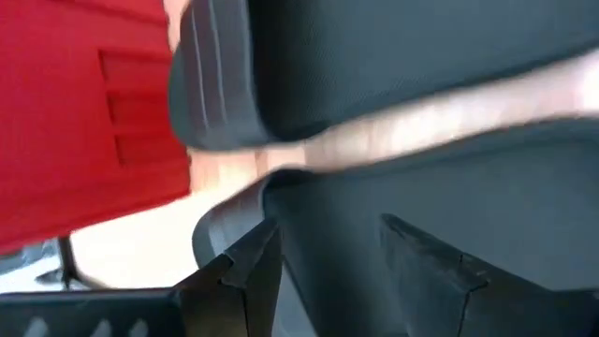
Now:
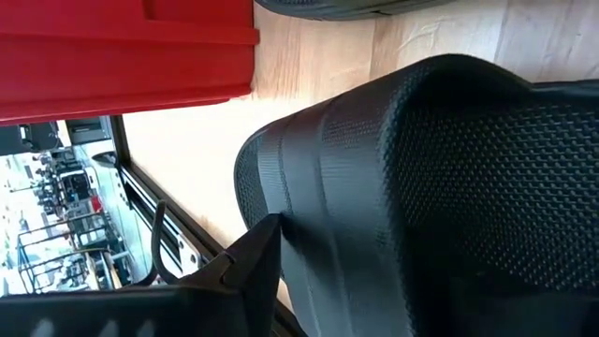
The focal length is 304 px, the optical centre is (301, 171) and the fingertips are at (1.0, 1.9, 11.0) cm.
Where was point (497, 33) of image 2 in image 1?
[303, 153]
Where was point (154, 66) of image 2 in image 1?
[124, 192]
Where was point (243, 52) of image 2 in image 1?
[182, 171]
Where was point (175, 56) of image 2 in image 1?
[137, 183]
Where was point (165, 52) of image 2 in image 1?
[131, 182]
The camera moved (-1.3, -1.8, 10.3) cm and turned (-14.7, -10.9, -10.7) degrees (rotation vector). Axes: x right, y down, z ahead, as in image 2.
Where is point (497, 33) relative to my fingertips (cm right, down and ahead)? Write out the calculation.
In image 1: (303, 153)
Lens distortion: small
Corrected for the turn = (303, 153) rotated by (14.7, 10.9, 10.7) degrees = (374, 77)
Disparity in x = 374 − 497 = -123 px
Pixels from centre = 374 − 301 = 73 px
Depth = (focal length × move right − pixels from centre × move ahead) / disparity = (304 × (-1.3) − 73 × 10.3) / (-123) = (-395.2 − 751.9) / (-123) = -1147.1 / (-123) = 9.3 cm
Right of the camera = (x − centre x) × depth / focal length = (497 − 301) × 9.3 / 304 = 6.0 cm
Down from the camera = (y − centre y) × depth / focal length = (33 − 171) × 9.3 / 304 = -4.2 cm
Offset = (right, down, depth) − fingertips = (6.0, -4.2, 9.3) − (1.0, 1.9, 11.0) = (5.0, -6.1, -1.7) cm
Would closing now pinch that exact spot? no
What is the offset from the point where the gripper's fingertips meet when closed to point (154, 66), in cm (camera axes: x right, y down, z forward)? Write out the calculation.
In image 1: (124, 192)
Lens distortion: small
Corrected for the turn = (124, 192) rotated by (14.7, 10.9, 10.7) degrees = (197, 89)
Disparity in x = 197 − 154 = 43 px
Pixels from centre = 197 − 301 = -104 px
Depth = (focal length × move right − pixels from centre × move ahead) / disparity = (304 × (-1.3) − (-104) × 10.3) / 43 = (-395.2 − (-1071.2)) / 43 = 676 / 43 = 15.7 cm
Right of the camera = (x − centre x) × depth / focal length = (154 − 301) × 15.7 / 304 = -7.6 cm
Down from the camera = (y − centre y) × depth / focal length = (66 − 171) × 15.7 / 304 = -5.4 cm
Offset = (right, down, depth) − fingertips = (-7.6, -5.4, 15.7) − (1.0, 1.9, 11.0) = (-8.6, -7.3, 4.7) cm
Would closing now pinch that exact spot? no
